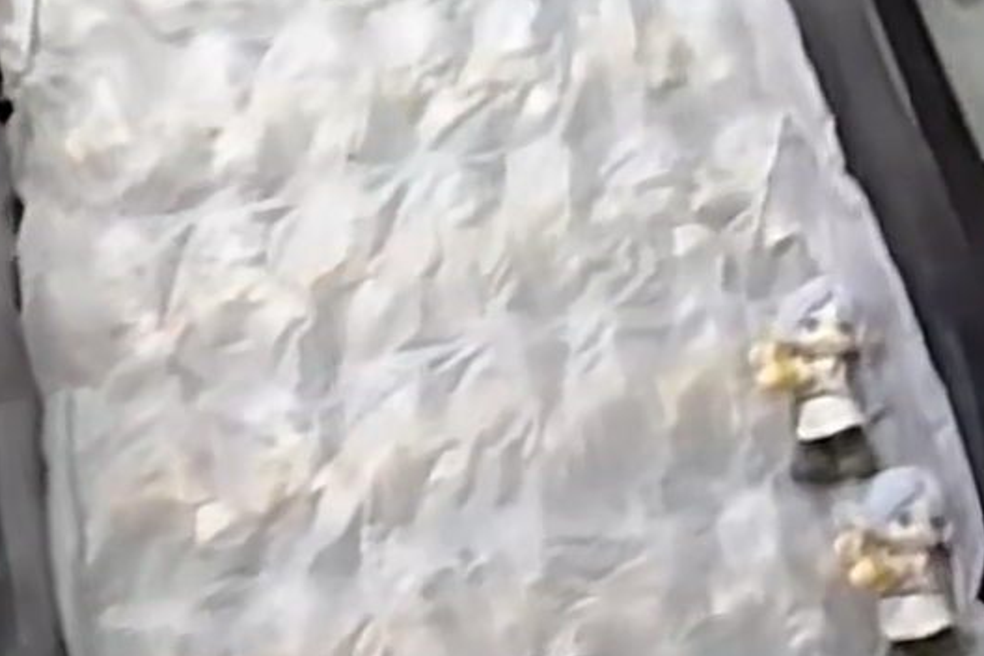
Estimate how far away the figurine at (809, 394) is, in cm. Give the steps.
Edges: (803, 288), (832, 485)
Actual span ≈ 6.2 cm
Span in the image = √((832 − 803)² + (485 − 288)²) = 199 px
Focal length ≈ 1400 px
Distance = focal length × actual span ÷ span in the image = 1400 × 6.2 ÷ 199 = 43.6 cm
